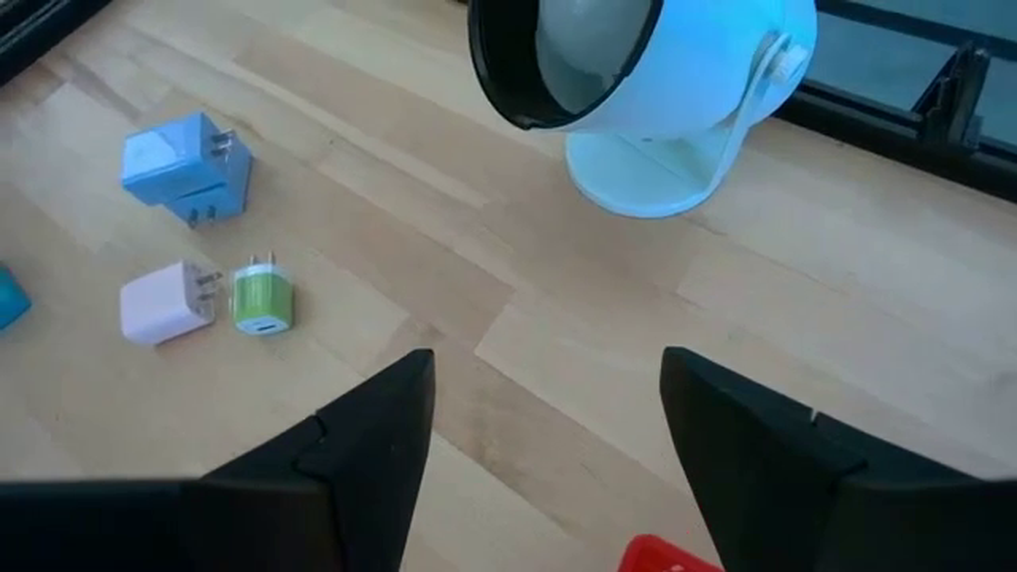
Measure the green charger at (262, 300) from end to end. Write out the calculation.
Real size: about 4.3 cm
Edge pixels: (262, 262), (262, 334)
Apparent size = 334 - 262 = 72 px
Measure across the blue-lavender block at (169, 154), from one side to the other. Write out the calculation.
Real size: about 4.7 cm
Edge pixels: (160, 126), (182, 195)
Apparent size = sqrt((182 - 160)^2 + (195 - 126)^2) = 72 px
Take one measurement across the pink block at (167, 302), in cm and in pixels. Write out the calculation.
Real size: about 4.2 cm
Edge pixels: (156, 272), (180, 334)
Apparent size = sqrt((180 - 156)^2 + (334 - 272)^2) = 66 px
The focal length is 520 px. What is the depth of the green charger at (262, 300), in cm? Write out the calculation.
Distance = focal length * real size / apparent size = 520 * 4.3 / 72 = 31.1 cm
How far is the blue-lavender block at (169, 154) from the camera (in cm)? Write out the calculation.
Distance = focal length * real size / apparent size = 520 * 4.7 / 72 = 33.9 cm
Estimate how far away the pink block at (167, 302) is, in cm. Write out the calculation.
Distance = focal length * real size / apparent size = 520 * 4.2 / 66 = 33.1 cm
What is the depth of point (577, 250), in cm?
32.0
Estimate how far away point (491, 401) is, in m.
0.287
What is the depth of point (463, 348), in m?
0.303
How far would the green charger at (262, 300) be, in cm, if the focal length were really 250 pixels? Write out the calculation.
Distance = focal length * real size / apparent size = 250 * 4.3 / 72 = 14.9 cm
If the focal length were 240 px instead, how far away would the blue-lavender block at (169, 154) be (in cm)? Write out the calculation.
Distance = focal length * real size / apparent size = 240 * 4.7 / 72 = 15.7 cm
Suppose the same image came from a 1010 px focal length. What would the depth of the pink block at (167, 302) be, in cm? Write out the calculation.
Distance = focal length * real size / apparent size = 1010 * 4.2 / 66 = 64.3 cm
